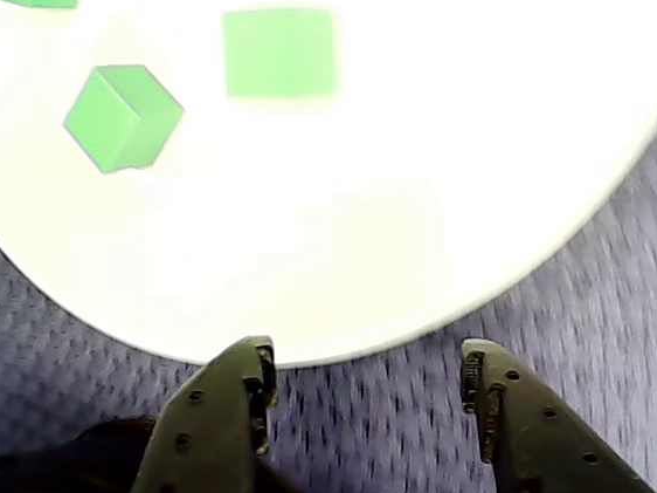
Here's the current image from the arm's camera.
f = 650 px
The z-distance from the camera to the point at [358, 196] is 166 mm.
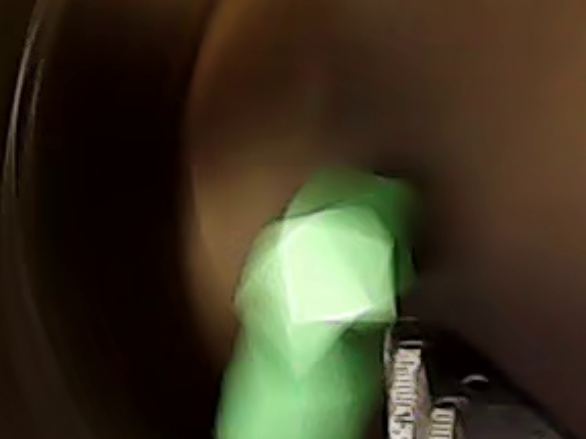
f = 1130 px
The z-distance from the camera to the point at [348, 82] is 194 mm.
